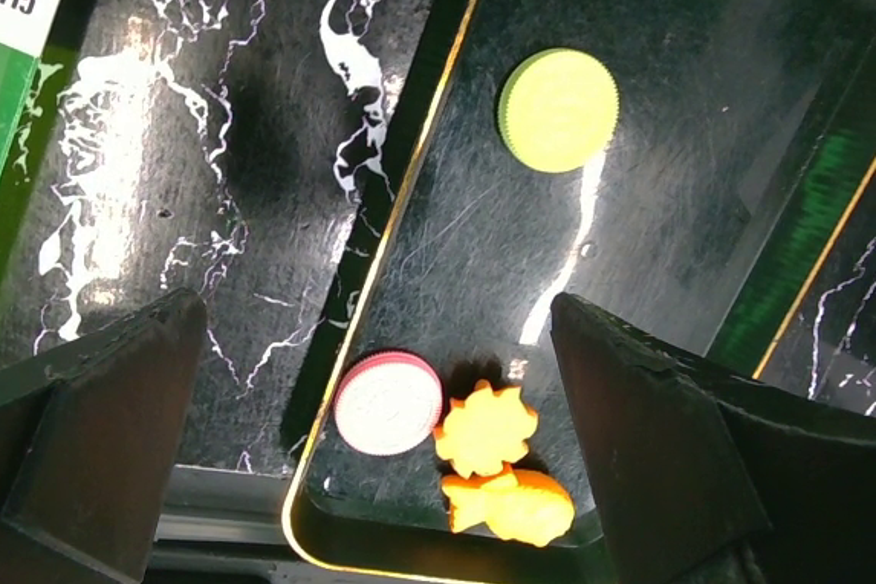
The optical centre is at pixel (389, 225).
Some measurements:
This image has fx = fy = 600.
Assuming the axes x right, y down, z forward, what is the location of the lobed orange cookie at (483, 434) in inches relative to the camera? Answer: (1.5, 3.4, 9.7)
